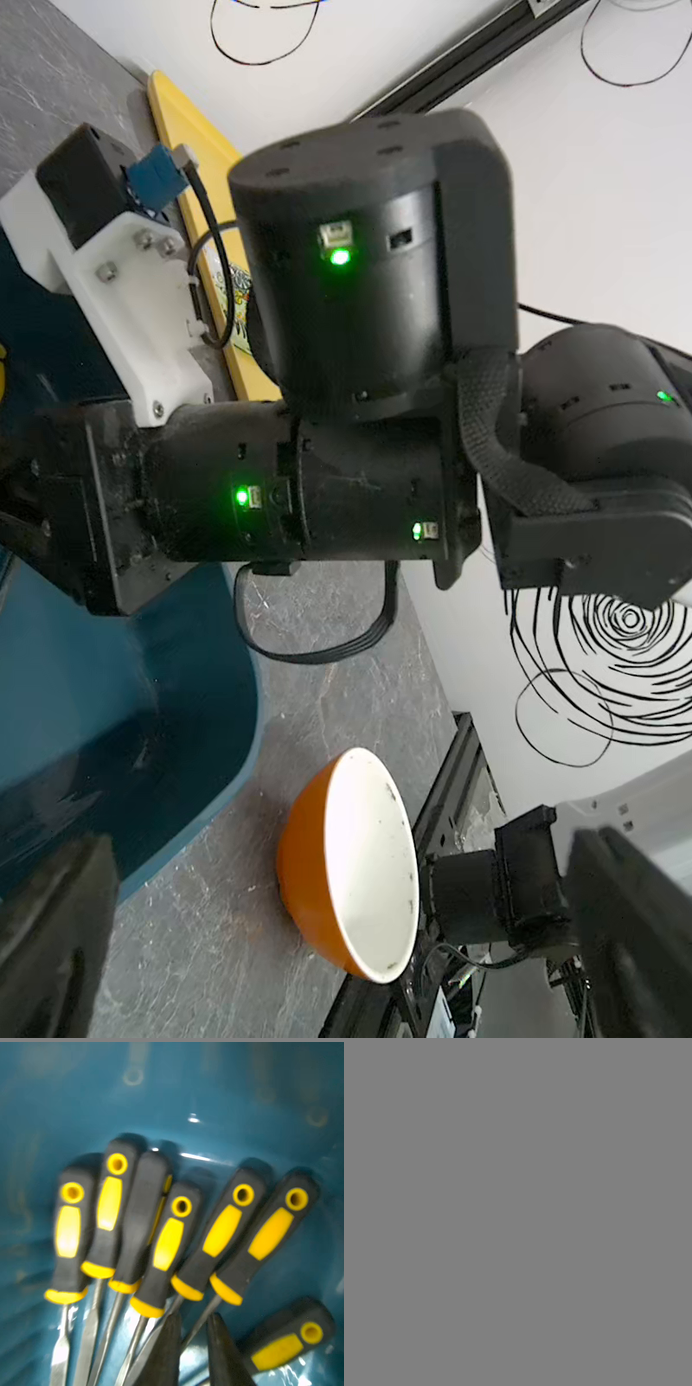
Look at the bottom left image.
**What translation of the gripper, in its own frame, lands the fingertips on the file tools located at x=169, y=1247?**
0.012 meters left / 0.038 meters up / 0.007 meters forward

